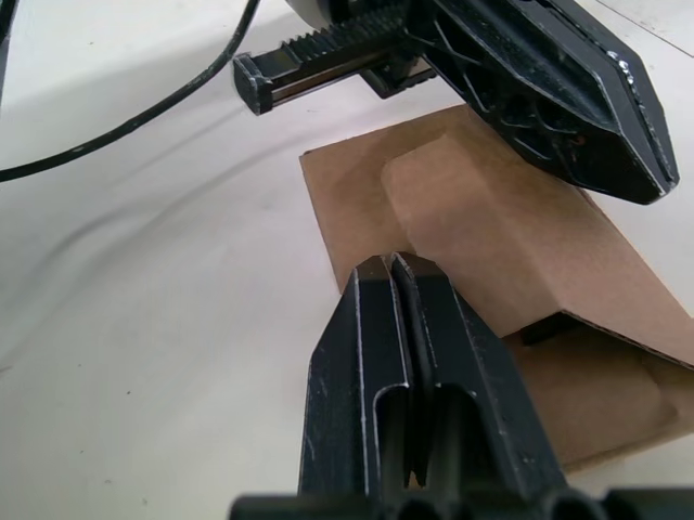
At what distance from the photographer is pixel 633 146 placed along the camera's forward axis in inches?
3.25

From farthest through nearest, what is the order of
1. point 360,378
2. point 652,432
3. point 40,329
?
point 40,329 → point 652,432 → point 360,378

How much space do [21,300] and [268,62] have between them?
0.605 feet

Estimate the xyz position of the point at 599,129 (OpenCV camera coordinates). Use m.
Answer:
(0.052, -0.026, 0.084)

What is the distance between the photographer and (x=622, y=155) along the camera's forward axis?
0.275 ft

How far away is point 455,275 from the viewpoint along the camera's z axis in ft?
0.308

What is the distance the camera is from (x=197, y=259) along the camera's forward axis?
0.197 metres

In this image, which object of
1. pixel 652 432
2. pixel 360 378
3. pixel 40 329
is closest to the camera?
pixel 360 378

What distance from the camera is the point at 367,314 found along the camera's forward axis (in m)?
0.070

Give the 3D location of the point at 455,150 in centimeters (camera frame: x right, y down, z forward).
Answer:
(3.0, -2.8, 11.0)

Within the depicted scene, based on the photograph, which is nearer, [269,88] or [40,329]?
[269,88]

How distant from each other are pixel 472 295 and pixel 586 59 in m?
0.053

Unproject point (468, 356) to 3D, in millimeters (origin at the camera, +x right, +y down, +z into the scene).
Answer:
(19, 15, 64)

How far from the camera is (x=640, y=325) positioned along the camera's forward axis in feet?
0.276

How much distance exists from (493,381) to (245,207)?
0.168 m

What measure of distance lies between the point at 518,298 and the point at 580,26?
59mm

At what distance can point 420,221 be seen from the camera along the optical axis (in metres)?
0.107

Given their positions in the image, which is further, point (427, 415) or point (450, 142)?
point (450, 142)

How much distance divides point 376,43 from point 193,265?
131mm

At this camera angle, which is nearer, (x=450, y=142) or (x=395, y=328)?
(x=395, y=328)

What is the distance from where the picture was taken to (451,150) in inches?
4.35

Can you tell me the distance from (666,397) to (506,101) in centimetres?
7.1

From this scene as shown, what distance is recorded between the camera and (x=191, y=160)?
9.08 inches
